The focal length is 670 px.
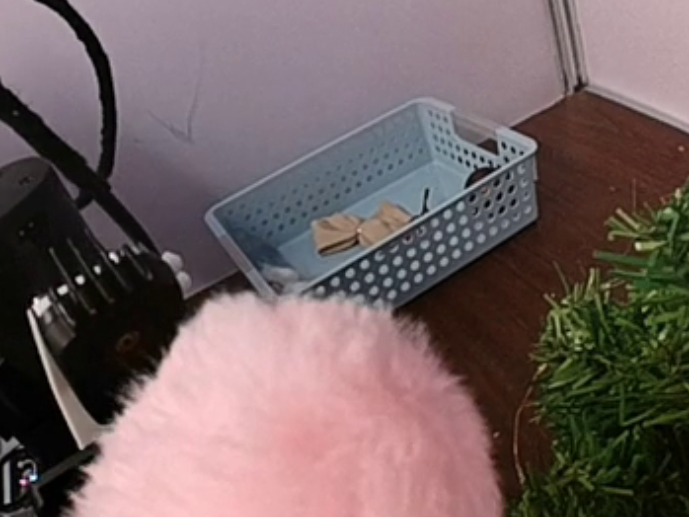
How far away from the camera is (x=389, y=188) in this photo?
30.85 inches

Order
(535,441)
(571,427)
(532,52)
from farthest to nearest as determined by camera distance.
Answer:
(532,52) → (535,441) → (571,427)

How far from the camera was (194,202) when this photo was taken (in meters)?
0.760

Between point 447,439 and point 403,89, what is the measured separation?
783 millimetres

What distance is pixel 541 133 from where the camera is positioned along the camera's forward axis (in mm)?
791

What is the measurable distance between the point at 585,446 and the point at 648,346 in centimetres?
4.3

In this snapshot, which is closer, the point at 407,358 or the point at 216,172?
the point at 407,358

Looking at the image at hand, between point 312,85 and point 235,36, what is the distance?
0.110 metres

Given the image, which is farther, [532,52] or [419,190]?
[532,52]

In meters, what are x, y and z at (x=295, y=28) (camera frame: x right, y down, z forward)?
(-0.052, -0.257, 0.718)

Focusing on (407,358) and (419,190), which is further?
(419,190)

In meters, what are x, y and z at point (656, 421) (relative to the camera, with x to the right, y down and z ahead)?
(0.101, 0.051, 0.195)

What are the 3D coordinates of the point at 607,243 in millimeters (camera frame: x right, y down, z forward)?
(248, -15, 601)

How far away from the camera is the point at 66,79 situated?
2.093 ft

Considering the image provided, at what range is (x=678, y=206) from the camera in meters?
0.186

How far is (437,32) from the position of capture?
31.17 inches

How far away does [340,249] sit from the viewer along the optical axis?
2.330 ft

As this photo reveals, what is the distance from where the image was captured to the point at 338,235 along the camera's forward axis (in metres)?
0.714

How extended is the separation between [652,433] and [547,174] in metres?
0.556

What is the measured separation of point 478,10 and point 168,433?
0.835 meters

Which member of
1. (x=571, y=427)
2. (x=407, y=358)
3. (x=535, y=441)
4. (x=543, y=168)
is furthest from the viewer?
(x=543, y=168)

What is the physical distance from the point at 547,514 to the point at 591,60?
0.779m

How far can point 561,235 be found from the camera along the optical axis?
630 mm
